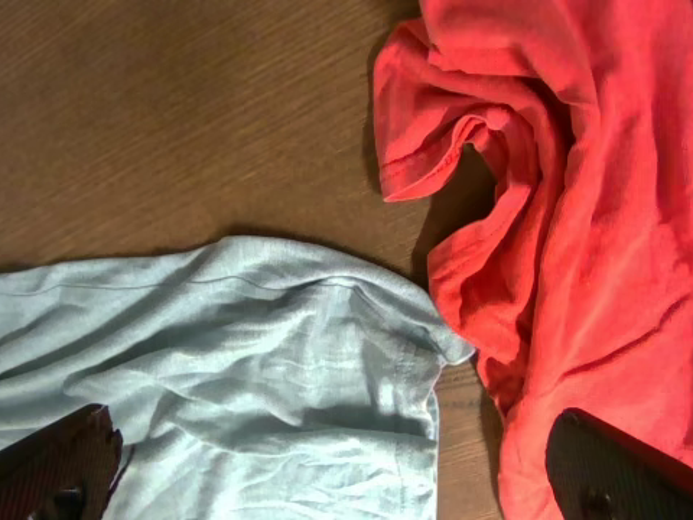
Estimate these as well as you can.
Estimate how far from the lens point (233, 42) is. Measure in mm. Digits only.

228

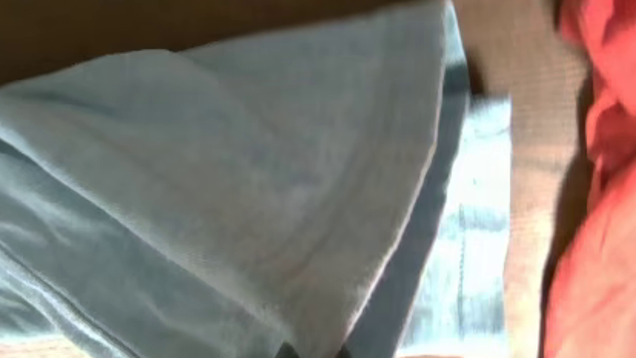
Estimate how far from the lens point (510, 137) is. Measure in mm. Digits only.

215

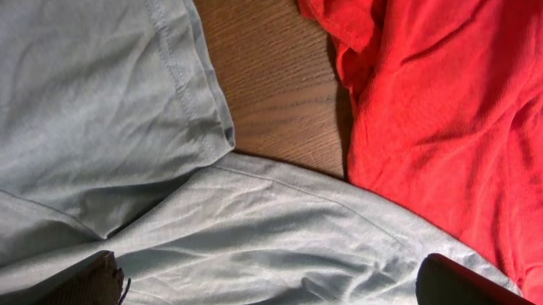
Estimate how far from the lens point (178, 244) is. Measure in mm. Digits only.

247

